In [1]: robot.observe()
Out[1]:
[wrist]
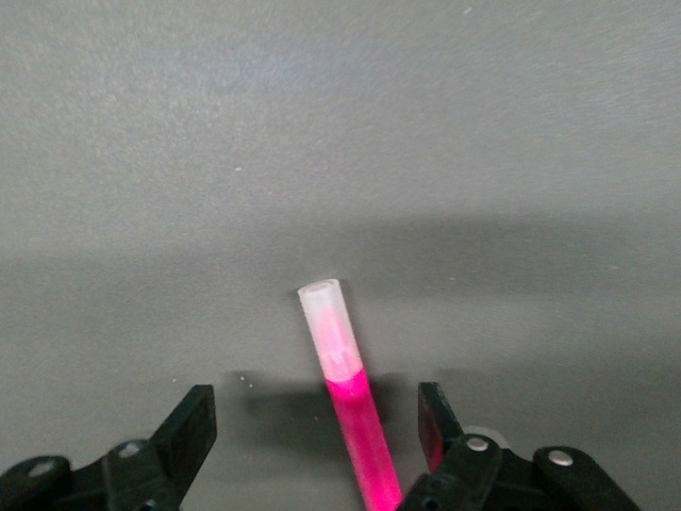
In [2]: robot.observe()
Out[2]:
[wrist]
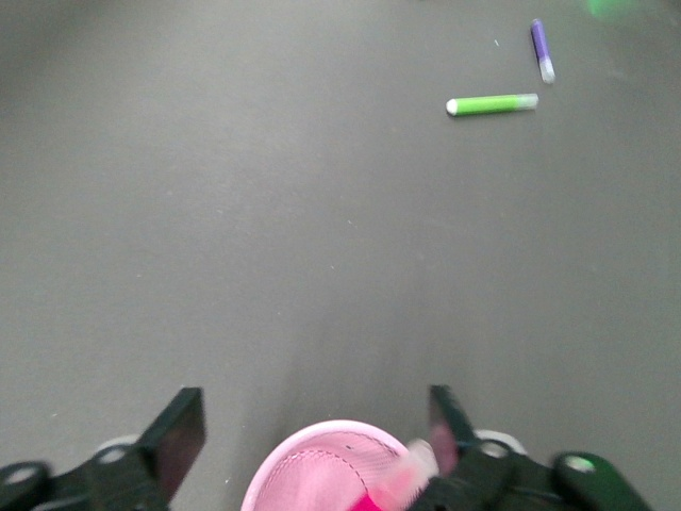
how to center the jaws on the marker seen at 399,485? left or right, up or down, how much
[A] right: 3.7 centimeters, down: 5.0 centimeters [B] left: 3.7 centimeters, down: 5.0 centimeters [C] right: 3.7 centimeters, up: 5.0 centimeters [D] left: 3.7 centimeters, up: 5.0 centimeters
[A] right: 3.7 centimeters, down: 5.0 centimeters
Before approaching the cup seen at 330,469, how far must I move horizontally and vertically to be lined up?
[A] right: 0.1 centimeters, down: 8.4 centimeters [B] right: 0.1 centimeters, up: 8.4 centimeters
[A] right: 0.1 centimeters, down: 8.4 centimeters
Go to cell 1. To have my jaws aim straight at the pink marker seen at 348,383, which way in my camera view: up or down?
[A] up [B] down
[A] up
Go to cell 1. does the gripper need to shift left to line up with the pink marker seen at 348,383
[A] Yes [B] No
[B] No
